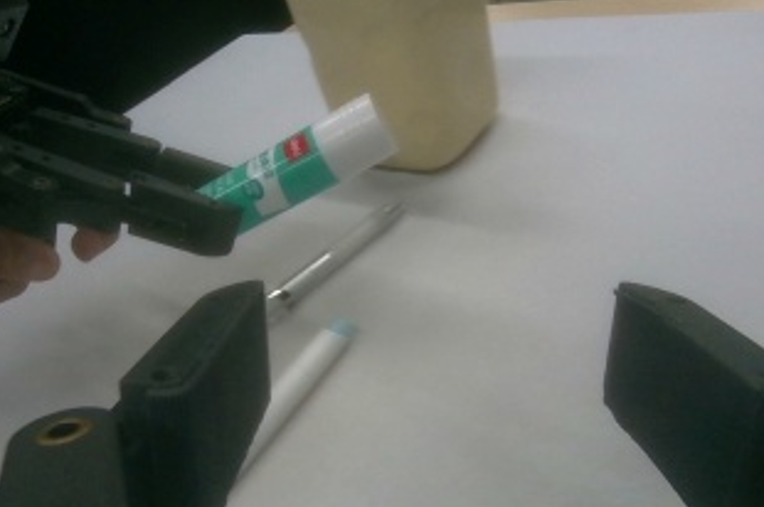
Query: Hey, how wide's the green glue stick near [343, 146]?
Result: ~0.025 m.
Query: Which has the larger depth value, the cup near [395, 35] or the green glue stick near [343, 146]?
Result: The cup.
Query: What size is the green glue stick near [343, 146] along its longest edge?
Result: ~0.066 m.
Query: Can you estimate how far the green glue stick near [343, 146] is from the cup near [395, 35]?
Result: ~0.091 m.
